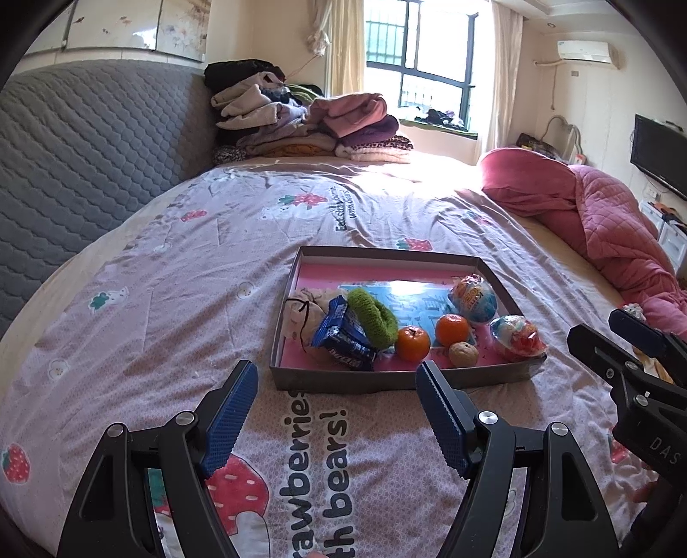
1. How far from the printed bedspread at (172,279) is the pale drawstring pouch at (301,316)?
From the pale drawstring pouch at (301,316) to the printed bedspread at (172,279) it is 23.8 cm.
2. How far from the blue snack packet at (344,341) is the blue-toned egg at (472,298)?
From the blue-toned egg at (472,298) to the blue snack packet at (344,341) it is 17.3 cm.
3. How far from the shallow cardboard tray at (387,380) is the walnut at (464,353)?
From the walnut at (464,353) to the shallow cardboard tray at (387,380) it is 8.9 cm.
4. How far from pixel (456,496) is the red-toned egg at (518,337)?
From the red-toned egg at (518,337) to pixel (456,496) it is 17.3 cm.
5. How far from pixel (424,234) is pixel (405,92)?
From pixel (405,92) to pixel (424,234) it is 326.8 cm.
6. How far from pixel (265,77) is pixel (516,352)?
From pixel (516,352) to pixel (265,77) it is 149.7 cm.
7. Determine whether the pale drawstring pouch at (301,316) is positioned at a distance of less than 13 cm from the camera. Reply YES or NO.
NO.
